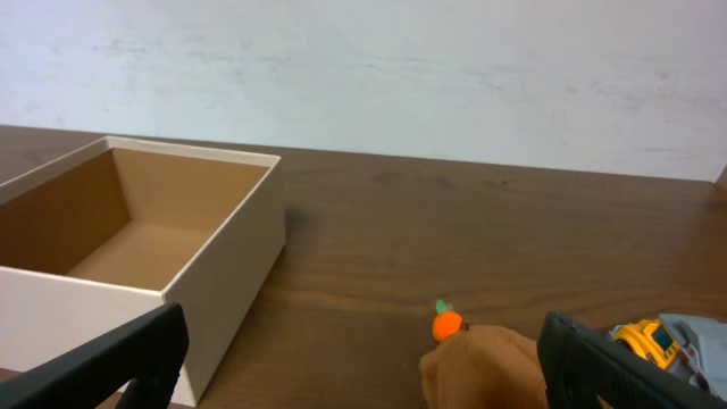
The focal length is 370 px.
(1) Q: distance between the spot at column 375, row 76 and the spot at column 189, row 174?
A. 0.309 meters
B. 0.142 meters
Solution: A
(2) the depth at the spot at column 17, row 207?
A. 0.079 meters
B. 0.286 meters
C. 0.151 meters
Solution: B
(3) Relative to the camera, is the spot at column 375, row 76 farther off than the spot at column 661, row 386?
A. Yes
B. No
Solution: A
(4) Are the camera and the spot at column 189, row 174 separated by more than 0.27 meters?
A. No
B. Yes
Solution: B
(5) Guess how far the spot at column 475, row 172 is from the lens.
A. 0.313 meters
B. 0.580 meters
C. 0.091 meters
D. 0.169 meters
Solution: B
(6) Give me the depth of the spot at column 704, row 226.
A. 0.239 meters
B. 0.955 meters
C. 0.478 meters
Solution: C
